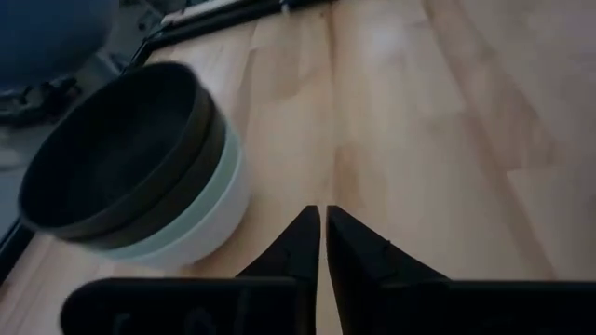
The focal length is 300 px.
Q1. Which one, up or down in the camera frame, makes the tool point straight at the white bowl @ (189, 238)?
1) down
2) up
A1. 1) down

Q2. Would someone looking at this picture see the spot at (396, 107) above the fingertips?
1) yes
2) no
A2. 1) yes

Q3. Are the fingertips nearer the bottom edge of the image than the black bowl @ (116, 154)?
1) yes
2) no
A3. 1) yes

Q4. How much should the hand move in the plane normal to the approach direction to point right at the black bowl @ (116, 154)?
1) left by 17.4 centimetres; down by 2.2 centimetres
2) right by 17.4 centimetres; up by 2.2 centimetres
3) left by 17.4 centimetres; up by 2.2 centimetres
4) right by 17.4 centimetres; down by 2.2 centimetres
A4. 1) left by 17.4 centimetres; down by 2.2 centimetres

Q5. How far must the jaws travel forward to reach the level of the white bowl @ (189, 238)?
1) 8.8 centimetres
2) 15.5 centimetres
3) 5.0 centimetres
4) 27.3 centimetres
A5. 1) 8.8 centimetres

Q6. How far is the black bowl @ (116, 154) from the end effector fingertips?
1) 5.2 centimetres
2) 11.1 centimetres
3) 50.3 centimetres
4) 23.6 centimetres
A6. 4) 23.6 centimetres

